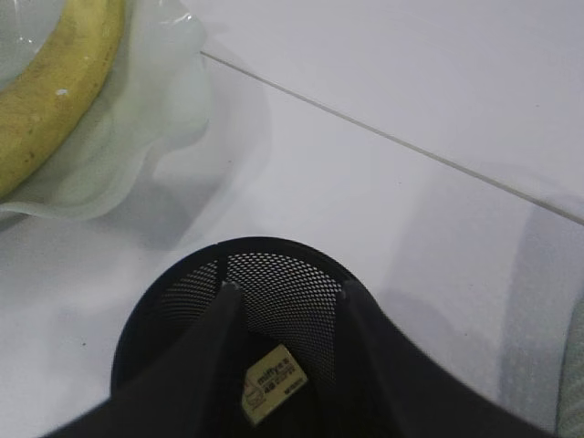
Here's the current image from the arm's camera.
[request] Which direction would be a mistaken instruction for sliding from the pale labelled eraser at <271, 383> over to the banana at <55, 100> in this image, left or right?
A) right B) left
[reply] A)
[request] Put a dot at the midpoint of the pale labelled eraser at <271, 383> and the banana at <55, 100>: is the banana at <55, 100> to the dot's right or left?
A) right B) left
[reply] B)
